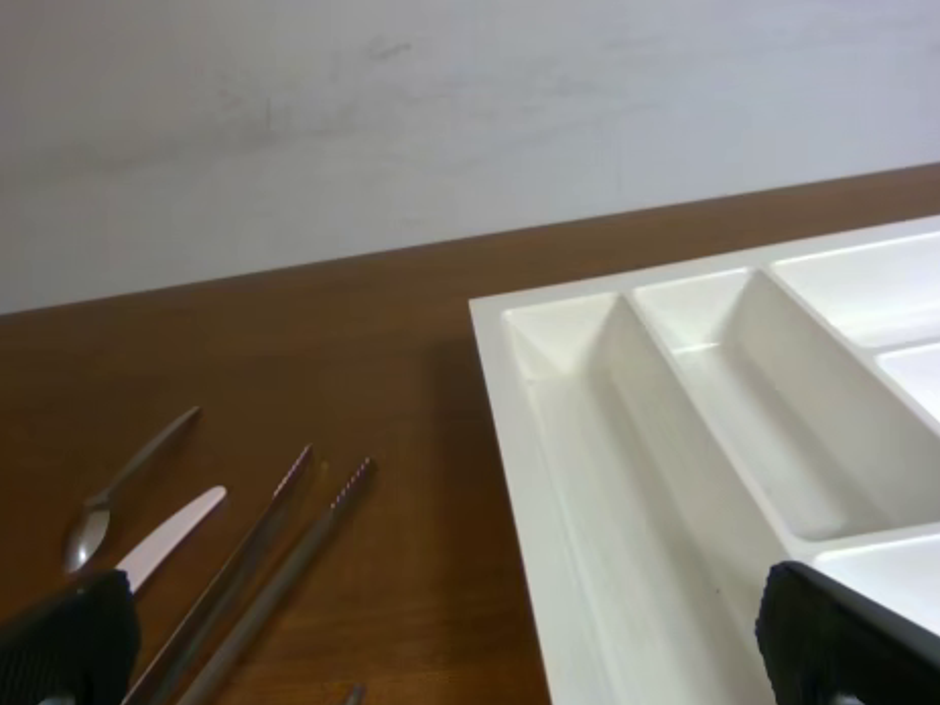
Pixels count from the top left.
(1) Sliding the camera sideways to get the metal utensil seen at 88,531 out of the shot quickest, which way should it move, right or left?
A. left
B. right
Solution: B.
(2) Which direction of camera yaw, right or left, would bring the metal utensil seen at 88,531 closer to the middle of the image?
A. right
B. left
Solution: B.
